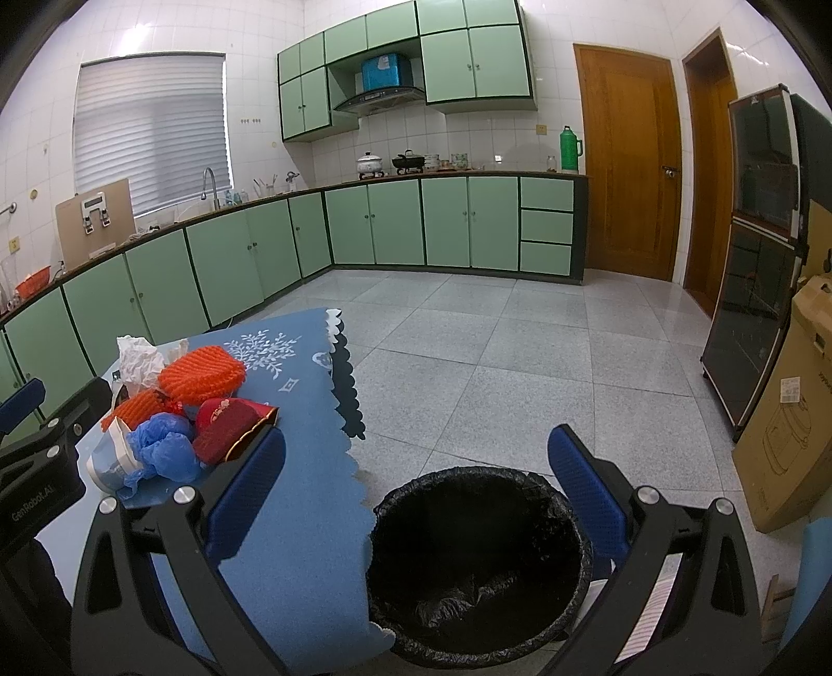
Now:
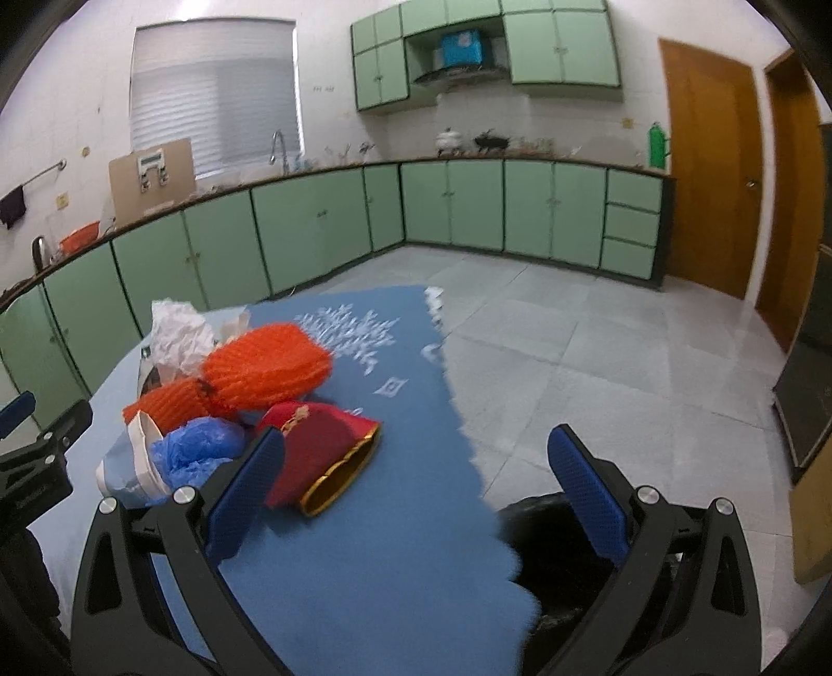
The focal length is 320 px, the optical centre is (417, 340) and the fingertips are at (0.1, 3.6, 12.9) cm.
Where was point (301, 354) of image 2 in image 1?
[224, 366]
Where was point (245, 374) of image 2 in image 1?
[186, 379]
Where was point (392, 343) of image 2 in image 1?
[294, 355]
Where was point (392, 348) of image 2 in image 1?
[293, 358]
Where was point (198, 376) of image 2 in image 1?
[155, 387]
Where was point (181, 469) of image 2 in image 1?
[148, 446]
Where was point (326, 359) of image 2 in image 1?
[241, 368]
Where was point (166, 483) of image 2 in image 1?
[139, 460]
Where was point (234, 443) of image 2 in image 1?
[183, 427]
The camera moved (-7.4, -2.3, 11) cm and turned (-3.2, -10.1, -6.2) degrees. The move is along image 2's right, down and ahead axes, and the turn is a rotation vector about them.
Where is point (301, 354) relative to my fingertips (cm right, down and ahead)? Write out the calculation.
In image 1: (224, 366)
Lens distortion: large, but it has little effect on this depth
Corrected for the turn = (224, 366) rotated by (3.2, 10.1, 6.2) degrees = (294, 330)
Disparity in y = 330 − 354 = -24 px
Pixels from centre = 330 − 340 = -10 px
Depth = (focal length × move down − pixels from centre × move ahead) / disparity = (320 × (-2.3) − (-10) × 11) / (-24) = (-736 − (-110)) / (-24) = -626 / (-24) = 26.1 cm
Right of the camera ≈ -9.9 cm
Down from the camera ≈ 1.2 cm
Offset = (right, down, depth) − fingertips = (-9.9, 1.2, 26.1) − (0.1, 3.6, 12.9) = (-10.0, -2.4, 13.2) cm
Between the fingers? no
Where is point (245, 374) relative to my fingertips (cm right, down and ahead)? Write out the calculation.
In image 1: (186, 379)
Lens distortion: large, but it has little effect on this depth
Corrected for the turn = (186, 379) rotated by (3.2, 10.1, 6.2) degrees = (262, 338)
Disparity in y = 338 − 374 = -36 px
Pixels from centre = 338 − 340 = -2 px
Depth = (focal length × move down − pixels from centre × move ahead) / disparity = (320 × (-2.3) − (-2) × 11) / (-36) = (-736 − (-22)) / (-36) = -714 / (-36) = 19.8 cm
Right of the camera ≈ -11.9 cm
Down from the camera ≈ 2.4 cm
Offset = (right, down, depth) − fingertips = (-11.9, 2.4, 19.8) − (0.1, 3.6, 12.9) = (-12.0, -1.2, 6.9) cm
Between the fingers? no
